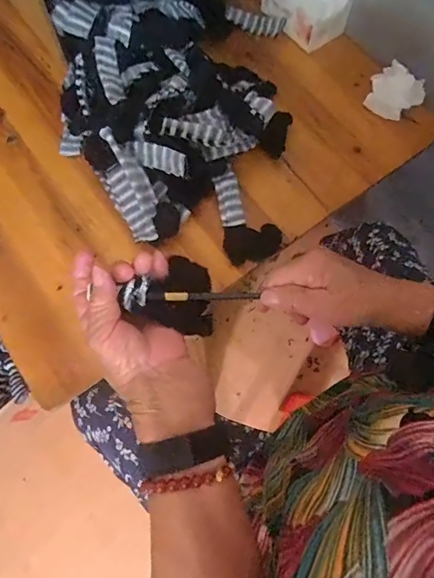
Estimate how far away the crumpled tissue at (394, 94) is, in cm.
68.6
